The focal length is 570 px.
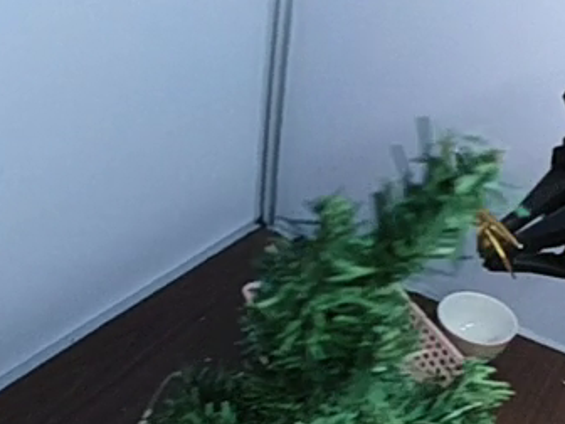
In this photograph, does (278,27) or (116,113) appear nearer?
(116,113)

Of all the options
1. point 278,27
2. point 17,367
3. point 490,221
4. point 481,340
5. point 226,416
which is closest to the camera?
point 226,416

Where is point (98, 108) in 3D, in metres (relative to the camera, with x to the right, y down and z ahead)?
(-0.241, -0.133, 0.704)

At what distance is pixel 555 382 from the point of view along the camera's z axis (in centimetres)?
71.6

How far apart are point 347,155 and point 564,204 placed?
0.643m

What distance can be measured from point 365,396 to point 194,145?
72.3 cm

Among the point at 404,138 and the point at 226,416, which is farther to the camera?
the point at 404,138

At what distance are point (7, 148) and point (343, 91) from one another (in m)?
0.540

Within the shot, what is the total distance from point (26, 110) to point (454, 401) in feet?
1.867

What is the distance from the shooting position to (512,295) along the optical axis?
866mm

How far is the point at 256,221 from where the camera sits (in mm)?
1087

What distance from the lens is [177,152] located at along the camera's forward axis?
2.818 ft

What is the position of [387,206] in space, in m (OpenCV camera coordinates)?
(0.033, -0.002, 0.175)

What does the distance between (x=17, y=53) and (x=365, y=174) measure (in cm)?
58.9

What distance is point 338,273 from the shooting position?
0.601ft

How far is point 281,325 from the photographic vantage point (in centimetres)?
19.6

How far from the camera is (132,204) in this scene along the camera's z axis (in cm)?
81.5

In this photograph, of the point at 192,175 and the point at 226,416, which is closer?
the point at 226,416

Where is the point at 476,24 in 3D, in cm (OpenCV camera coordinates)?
(27.6, -27.2, 75.2)

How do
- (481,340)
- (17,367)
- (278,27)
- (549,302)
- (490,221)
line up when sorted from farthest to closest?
(278,27) → (549,302) → (481,340) → (17,367) → (490,221)

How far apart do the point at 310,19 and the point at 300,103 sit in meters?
0.149

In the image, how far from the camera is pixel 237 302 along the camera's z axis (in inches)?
33.60

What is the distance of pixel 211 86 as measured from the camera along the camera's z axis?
2.848 feet
